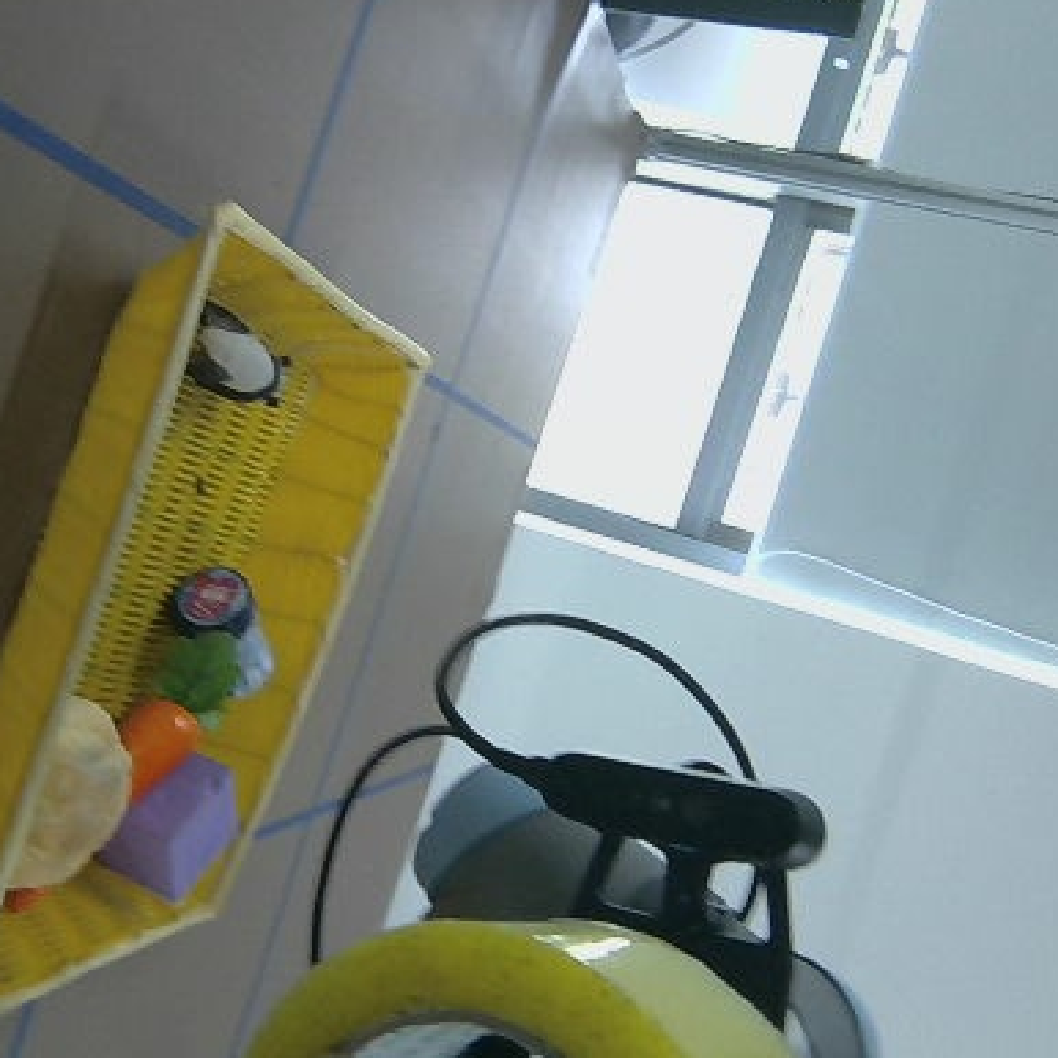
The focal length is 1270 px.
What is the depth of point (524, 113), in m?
1.264
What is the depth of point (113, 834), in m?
0.774
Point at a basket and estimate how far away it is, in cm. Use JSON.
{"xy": [187, 478], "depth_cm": 78.9}
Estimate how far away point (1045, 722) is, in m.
1.551
